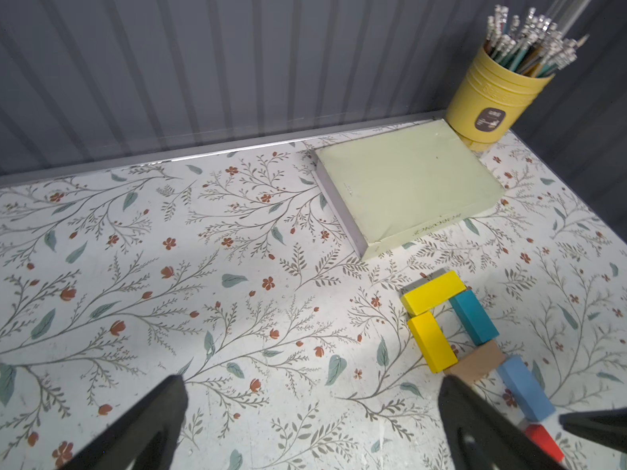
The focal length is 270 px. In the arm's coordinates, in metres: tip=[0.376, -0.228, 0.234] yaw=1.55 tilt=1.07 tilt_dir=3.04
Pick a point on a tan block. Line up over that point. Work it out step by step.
Tan block: at (484, 360)
Where the gripper would land: (280, 416)
Offset right in the image ≈ 0.236 m
Offset up in the image ≈ 0.052 m
Image right, in the arm's axes = (cos(yaw), sin(yaw)) = (cos(1.55), sin(1.55)) = (0.021, 1.000)
Image up, in the arm's axes = (-sin(yaw), cos(yaw)) = (-1.000, 0.021)
Move = offset right * image right + offset up * image up = 0.236 * (0.021, 1.000) + 0.052 * (-1.000, 0.021) = (-0.047, 0.237) m
Target = tip + move = (0.376, -0.228) + (-0.047, 0.237) = (0.329, 0.009) m
Distance to move = sqrt((-0.047)^2 + 0.237^2) = 0.242 m
Already lined up (within 0.02 m)? 0.242 >= 0.02, so no
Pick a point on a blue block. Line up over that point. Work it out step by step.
Blue block: at (534, 403)
Where the gripper would land: (280, 416)
Offset right in the image ≈ 0.282 m
Offset up in the image ≈ 0.011 m
Image right, in the arm's axes = (cos(yaw), sin(yaw)) = (cos(1.55), sin(1.55)) = (0.021, 1.000)
Image up, in the arm's axes = (-sin(yaw), cos(yaw)) = (-1.000, 0.021)
Move = offset right * image right + offset up * image up = 0.282 * (0.021, 1.000) + 0.011 * (-1.000, 0.021) = (-0.005, 0.282) m
Target = tip + move = (0.376, -0.228) + (-0.005, 0.282) = (0.371, 0.054) m
Distance to move = sqrt((-0.005)^2 + 0.282^2) = 0.282 m
Already lined up (within 0.02 m)? 0.282 >= 0.02, so no
